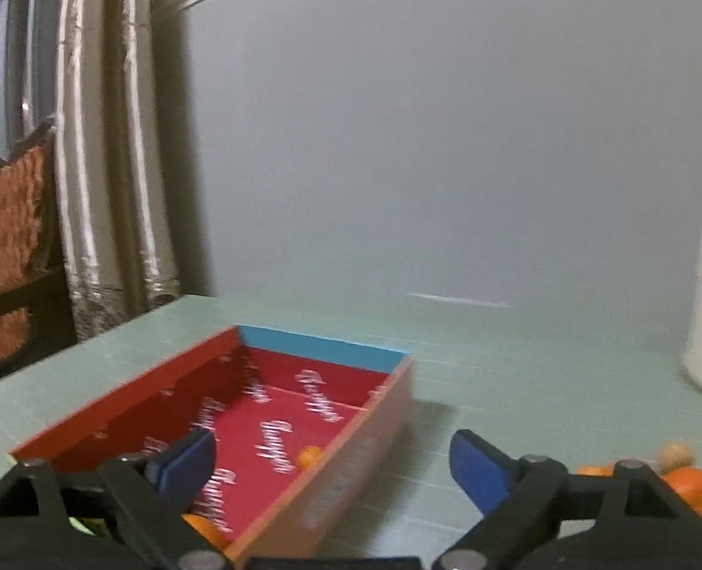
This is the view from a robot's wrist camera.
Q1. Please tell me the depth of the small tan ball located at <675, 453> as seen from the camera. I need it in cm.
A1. 22.8

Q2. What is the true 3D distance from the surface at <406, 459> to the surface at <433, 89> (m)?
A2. 0.432

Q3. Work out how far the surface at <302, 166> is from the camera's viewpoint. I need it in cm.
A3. 63.3

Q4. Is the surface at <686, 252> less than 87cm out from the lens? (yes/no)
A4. Yes.

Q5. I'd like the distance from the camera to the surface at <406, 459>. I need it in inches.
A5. 11.7

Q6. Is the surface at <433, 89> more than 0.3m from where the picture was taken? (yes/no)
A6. Yes.

